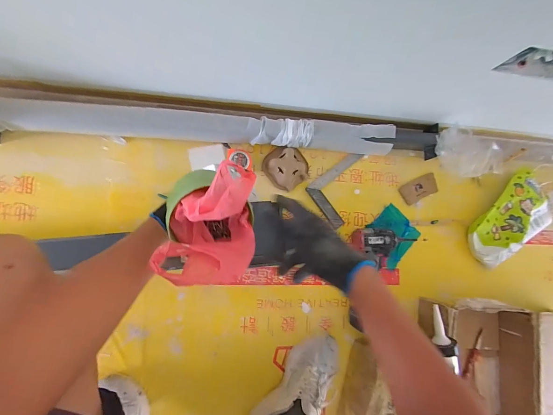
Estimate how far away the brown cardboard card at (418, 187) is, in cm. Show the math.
Opposite edges: (401, 197), (435, 179)
Real size: about 10.6 cm
Size in the image = sqrt((435 - 401)^2 + (197 - 179)^2) = 38 px
Focal length: about 290 px
Distance from the camera = focal length * real size / size in the image = 290 * 10.6 / 38 = 80.9 cm
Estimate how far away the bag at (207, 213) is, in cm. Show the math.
Opposite edges: (224, 160), (224, 284)
Real size: about 16.8 cm
Size in the image = 284 - 160 = 124 px
Distance from the camera = focal length * real size / size in the image = 290 * 16.8 / 124 = 39.3 cm
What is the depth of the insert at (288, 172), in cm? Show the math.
Opposite edges: (272, 149), (299, 184)
Real size: about 11.1 cm
Size in the image = sqrt((299 - 272)^2 + (184 - 149)^2) = 44 px
Distance from the camera = focal length * real size / size in the image = 290 * 11.1 / 44 = 73.2 cm
